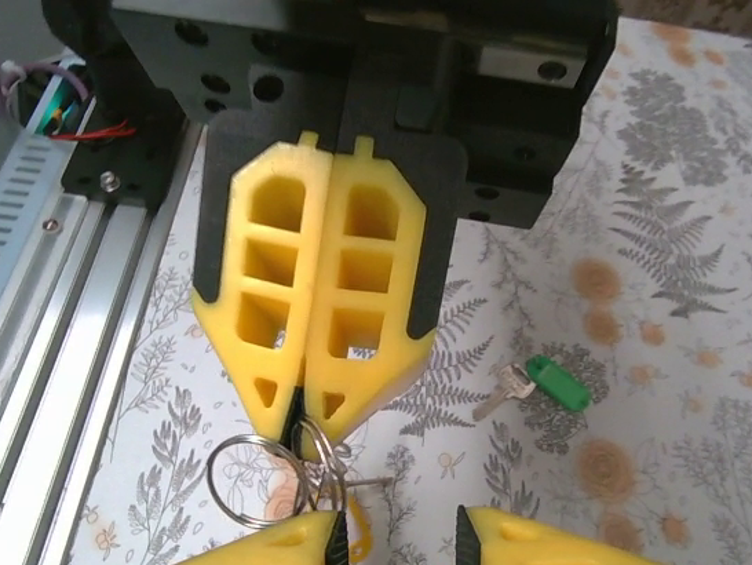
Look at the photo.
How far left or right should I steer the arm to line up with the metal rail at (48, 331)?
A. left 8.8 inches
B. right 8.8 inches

A.

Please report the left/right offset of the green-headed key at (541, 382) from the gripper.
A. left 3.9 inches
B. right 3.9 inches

B.

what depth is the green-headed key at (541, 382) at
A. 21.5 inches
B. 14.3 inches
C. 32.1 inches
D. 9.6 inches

B.

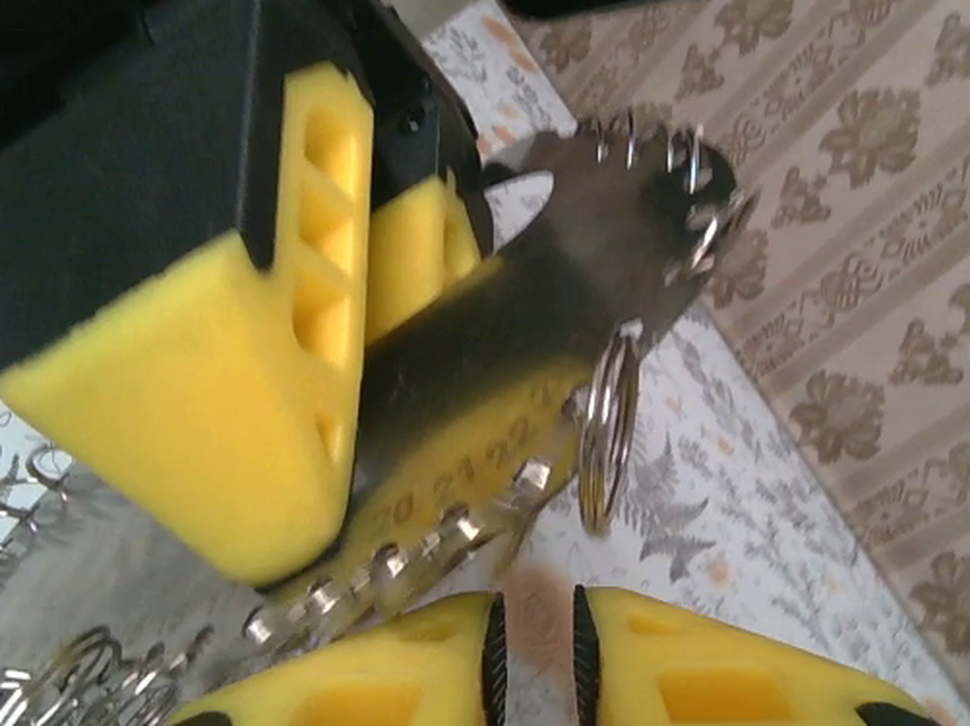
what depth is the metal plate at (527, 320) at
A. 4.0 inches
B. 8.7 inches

A.

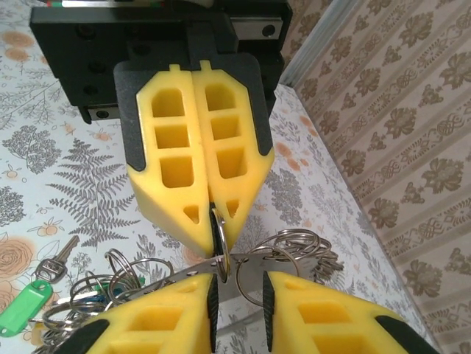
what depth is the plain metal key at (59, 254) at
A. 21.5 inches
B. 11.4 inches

B.

